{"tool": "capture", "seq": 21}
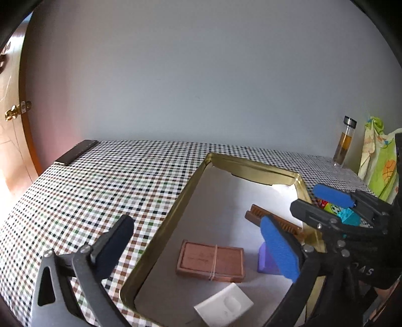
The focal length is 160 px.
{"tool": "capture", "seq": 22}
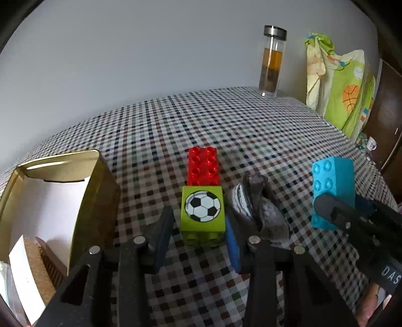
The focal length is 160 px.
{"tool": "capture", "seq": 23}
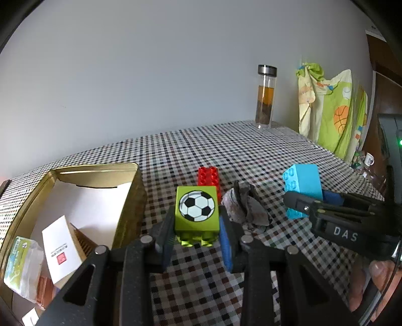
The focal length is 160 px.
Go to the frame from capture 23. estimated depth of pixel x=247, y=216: 0.154 metres
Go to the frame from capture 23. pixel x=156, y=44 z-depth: 0.283 metres
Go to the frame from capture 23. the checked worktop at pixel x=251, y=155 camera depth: 0.316 metres
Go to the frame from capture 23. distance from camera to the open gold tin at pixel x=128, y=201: 0.142 metres
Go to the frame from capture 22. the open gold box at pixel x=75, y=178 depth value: 0.143 metres
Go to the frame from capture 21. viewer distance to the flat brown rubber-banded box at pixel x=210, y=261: 0.142 metres
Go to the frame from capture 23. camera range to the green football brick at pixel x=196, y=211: 0.108 metres
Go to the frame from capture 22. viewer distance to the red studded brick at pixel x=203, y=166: 0.151 metres
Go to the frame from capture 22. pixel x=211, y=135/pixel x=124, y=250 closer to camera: pixel x=124, y=250
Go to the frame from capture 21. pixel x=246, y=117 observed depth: 0.439 metres
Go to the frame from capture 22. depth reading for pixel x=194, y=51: 0.279 metres
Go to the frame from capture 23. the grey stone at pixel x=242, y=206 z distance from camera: 0.161 metres
